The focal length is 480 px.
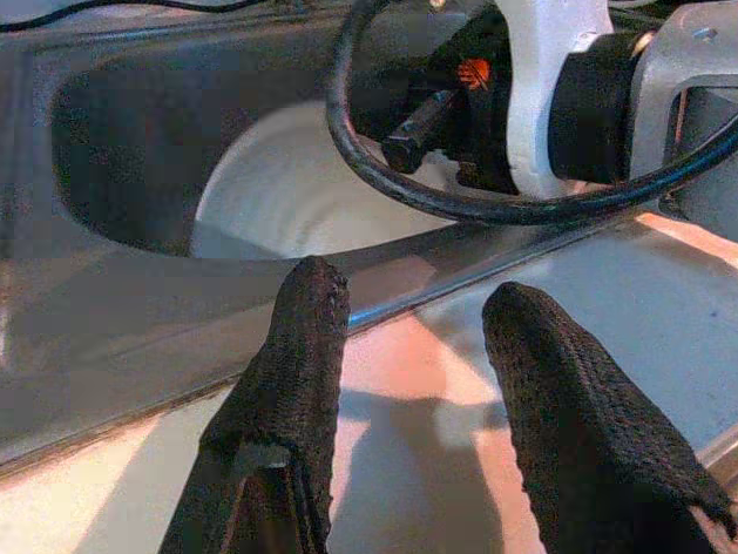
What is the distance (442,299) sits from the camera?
0.140 m

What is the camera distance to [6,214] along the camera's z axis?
177 mm

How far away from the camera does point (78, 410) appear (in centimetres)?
10.8

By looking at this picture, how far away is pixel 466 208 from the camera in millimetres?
129

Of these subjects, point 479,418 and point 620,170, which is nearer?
point 479,418

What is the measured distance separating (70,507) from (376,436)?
63mm

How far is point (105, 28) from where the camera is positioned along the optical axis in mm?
391

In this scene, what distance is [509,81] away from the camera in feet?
0.496

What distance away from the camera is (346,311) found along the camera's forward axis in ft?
0.319

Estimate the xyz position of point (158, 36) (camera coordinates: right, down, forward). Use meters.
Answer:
(-0.175, -0.200, 0.393)

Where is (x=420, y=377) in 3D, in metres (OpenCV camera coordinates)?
(0.013, 0.026, 0.122)

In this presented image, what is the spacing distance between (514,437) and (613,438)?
1.00 inches

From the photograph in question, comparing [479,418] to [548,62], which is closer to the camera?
[479,418]

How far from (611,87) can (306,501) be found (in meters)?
0.138

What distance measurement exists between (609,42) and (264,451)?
0.151 metres

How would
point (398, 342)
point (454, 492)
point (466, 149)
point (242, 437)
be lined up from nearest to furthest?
1. point (242, 437)
2. point (454, 492)
3. point (398, 342)
4. point (466, 149)

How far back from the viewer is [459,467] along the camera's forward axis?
0.105 meters

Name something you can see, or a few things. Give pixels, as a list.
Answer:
- white round plate [289,190]
